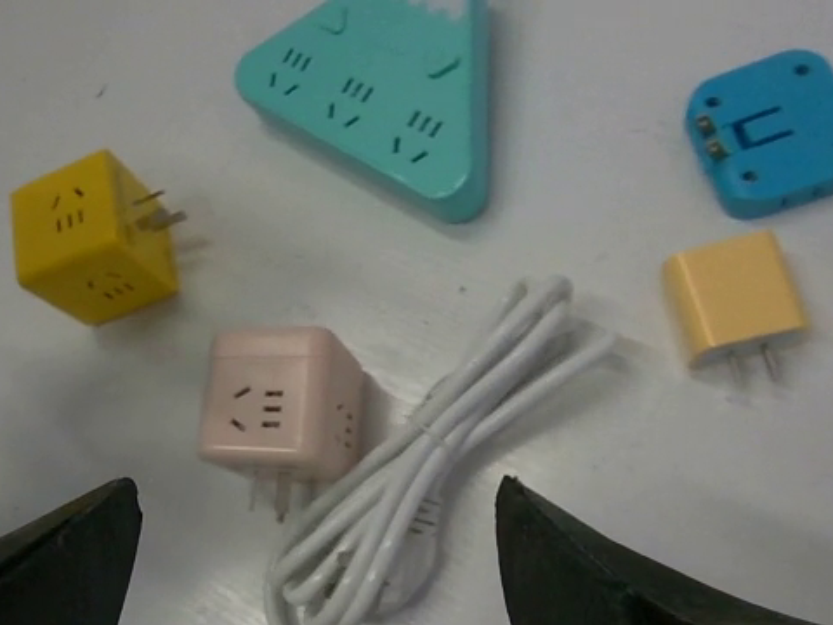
How far away along the pointing direction is the blue plug at (778,131) from the gripper fingertips?
A: 11 cm B: 34 cm C: 19 cm
C
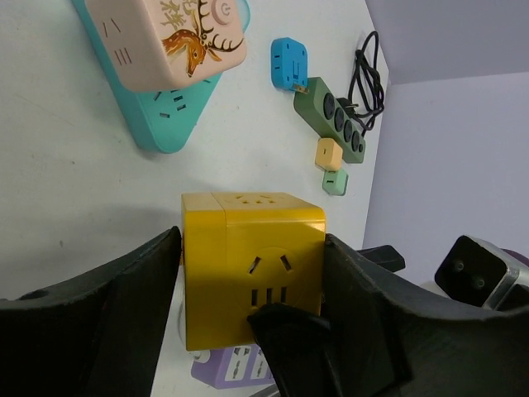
How far away along the pointing direction is the teal socket block at (335,179) from the gripper fingertips?
A: 58 cm B: 28 cm
B
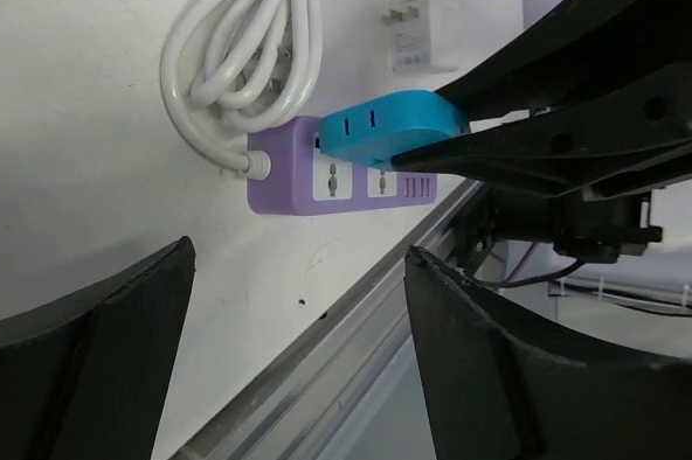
How far away along the pointing direction is the white charger at (423,22) from the gripper fingertips?
A: 6 cm B: 11 cm C: 42 cm D: 22 cm
D
